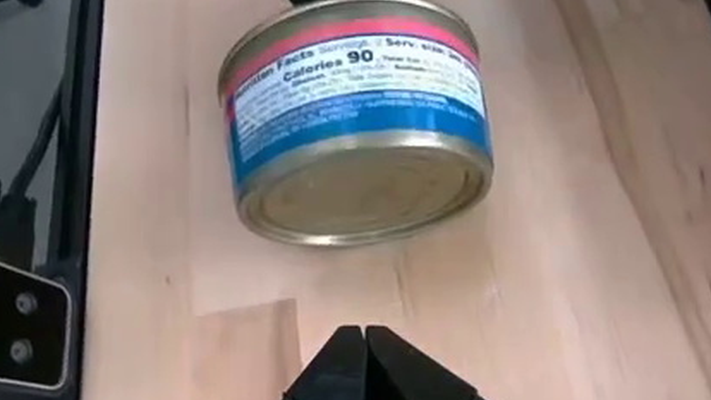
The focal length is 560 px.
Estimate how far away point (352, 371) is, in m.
0.08
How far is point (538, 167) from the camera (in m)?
0.20
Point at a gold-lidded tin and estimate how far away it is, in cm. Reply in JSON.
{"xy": [349, 79], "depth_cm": 13.9}
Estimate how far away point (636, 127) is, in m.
0.20
